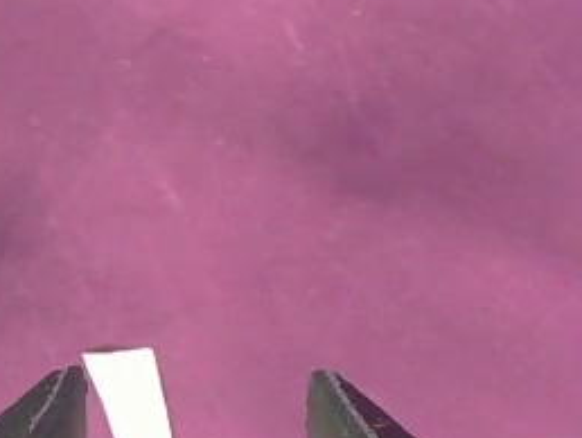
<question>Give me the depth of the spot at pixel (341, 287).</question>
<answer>Somewhere near 223 millimeters.</answer>
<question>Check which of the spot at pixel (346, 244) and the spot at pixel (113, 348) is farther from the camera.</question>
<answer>The farther one is the spot at pixel (113, 348).</answer>
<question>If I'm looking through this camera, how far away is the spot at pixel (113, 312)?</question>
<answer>250 millimeters or so.</answer>
